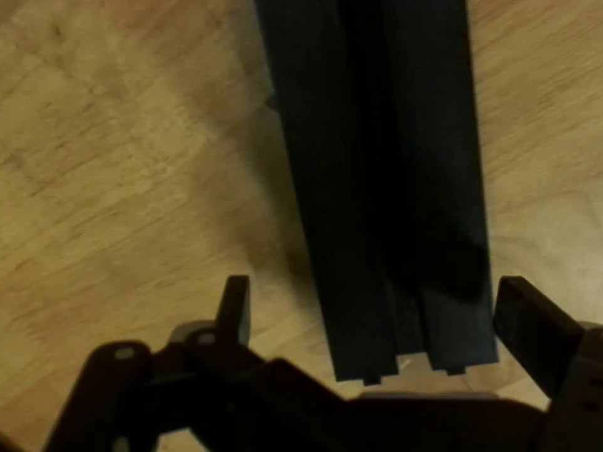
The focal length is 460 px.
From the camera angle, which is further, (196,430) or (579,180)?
(579,180)

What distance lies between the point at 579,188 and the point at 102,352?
0.168 m

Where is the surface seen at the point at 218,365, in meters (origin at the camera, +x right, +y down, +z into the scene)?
(-0.019, 0.031, 0.103)

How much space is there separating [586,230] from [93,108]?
192 mm

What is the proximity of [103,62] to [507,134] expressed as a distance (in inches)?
5.85

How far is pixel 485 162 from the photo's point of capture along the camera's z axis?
0.171 m

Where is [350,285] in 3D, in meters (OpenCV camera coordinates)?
(0.018, 0.023, 0.174)

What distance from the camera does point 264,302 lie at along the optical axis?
196mm

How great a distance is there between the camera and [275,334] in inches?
7.93

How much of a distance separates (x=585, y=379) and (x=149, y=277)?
0.157m

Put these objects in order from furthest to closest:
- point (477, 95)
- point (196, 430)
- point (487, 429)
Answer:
point (477, 95)
point (196, 430)
point (487, 429)

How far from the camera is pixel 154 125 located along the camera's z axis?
0.174m

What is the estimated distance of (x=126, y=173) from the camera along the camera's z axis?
0.590ft

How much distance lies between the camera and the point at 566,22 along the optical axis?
0.509 feet

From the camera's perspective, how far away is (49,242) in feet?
0.625

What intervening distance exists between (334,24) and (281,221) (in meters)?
0.075

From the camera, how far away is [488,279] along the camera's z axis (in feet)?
0.560

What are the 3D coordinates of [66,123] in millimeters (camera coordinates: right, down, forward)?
(-90, -39, 175)

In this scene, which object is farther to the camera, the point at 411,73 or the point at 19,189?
the point at 19,189

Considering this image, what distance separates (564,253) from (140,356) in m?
0.159

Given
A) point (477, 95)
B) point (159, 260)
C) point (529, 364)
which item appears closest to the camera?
point (529, 364)

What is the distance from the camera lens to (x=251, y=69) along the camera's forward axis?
0.546ft

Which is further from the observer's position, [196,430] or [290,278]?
[290,278]
